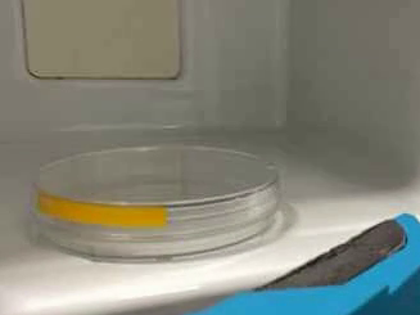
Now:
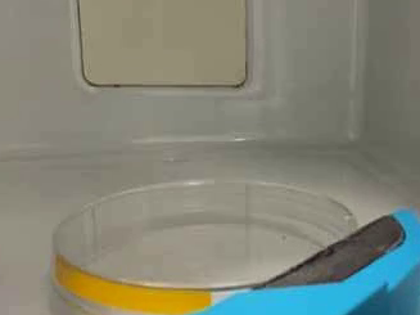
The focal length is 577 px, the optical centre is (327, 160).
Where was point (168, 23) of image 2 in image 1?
[107, 22]
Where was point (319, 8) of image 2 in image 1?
[245, 10]
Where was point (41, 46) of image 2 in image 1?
out of view
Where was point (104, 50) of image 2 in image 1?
[47, 46]
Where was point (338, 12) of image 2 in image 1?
[262, 14]
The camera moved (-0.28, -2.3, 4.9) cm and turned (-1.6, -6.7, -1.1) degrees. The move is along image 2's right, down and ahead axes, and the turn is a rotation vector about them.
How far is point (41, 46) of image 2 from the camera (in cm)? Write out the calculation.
In image 1: out of view, so can't triangulate
Estimated depth ≈ 33.8 cm
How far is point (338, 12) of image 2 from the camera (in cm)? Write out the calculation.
In image 1: (262, 14)
Lens distortion: small
With the camera's turn undone = (262, 14) rotated by (1.6, 6.7, 1.1) degrees = (332, -3)
Shift in y = -3 - 12 = -15 px
Pixels from centre = -3 - 160 = -163 px
Depth = (focal length * move down - pixels from centre * move ahead) / shift = (577 * (-2.3) - (-163) * 4.9) / (-15) = (-1327.1 - (-798.7)) / (-15) = -528.4 / (-15) = 35.2 cm
